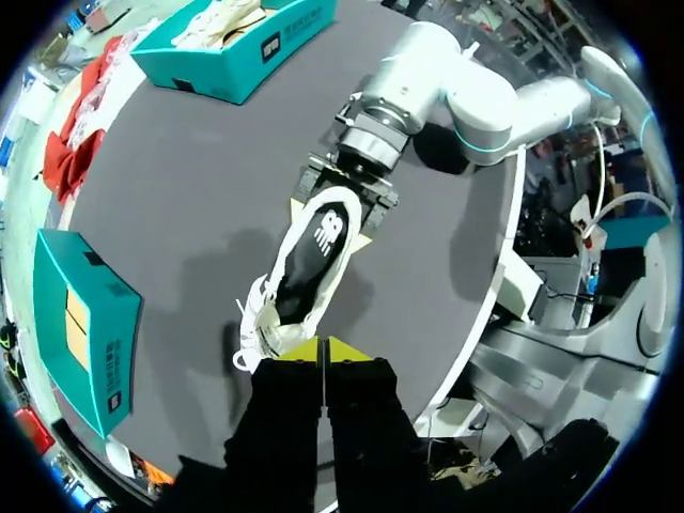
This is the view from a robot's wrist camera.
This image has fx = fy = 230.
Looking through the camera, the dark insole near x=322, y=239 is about 308 millimeters away.
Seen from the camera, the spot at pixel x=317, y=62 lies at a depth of 348 millimeters.
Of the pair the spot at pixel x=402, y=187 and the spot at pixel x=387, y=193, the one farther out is the spot at pixel x=402, y=187.
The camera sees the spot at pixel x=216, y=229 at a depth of 328 millimeters.
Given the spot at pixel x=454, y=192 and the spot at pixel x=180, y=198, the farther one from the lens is the spot at pixel x=454, y=192.
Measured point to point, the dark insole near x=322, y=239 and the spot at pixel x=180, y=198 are 260 millimeters apart.
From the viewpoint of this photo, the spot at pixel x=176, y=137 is 313 millimeters away.
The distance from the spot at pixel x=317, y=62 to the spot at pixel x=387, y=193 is 346 millimeters.
